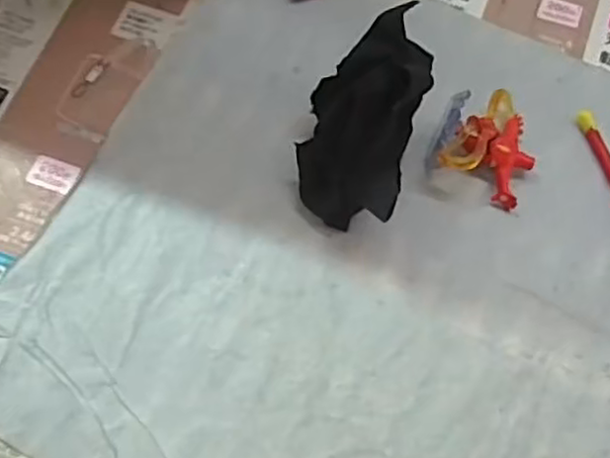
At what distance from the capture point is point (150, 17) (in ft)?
1.232

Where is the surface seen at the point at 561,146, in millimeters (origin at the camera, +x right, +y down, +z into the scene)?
(131, -41, 343)

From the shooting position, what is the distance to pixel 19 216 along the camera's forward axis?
1.078 ft

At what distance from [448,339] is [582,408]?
0.216ft

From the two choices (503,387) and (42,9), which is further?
(42,9)

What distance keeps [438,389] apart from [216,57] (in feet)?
0.675

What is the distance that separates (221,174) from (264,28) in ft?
0.295

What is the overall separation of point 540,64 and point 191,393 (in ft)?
0.818

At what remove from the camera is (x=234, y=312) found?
1.012ft

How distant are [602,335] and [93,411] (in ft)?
0.762

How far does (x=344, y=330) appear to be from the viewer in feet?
1.003

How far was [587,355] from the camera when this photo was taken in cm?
30.0

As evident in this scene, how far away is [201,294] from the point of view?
31.2cm

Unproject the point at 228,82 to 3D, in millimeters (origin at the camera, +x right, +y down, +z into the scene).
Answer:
(-39, -75, 358)

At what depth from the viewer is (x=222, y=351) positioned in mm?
301

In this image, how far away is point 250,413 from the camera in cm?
28.9

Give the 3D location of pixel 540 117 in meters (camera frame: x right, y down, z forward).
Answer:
(0.123, -0.057, 0.351)

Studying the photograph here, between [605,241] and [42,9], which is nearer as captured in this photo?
[605,241]

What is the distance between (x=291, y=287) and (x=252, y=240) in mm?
30

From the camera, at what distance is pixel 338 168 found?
0.310 meters
